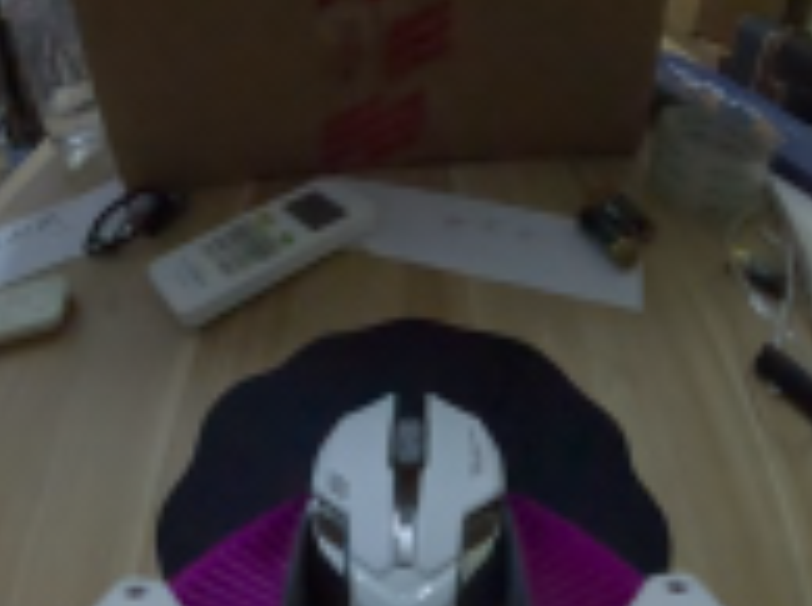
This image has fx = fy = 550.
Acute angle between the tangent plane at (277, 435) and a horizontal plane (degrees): 1
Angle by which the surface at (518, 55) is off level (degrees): 87
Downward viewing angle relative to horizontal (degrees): 43
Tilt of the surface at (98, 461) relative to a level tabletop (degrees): 0
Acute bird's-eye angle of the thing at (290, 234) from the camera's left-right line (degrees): 42
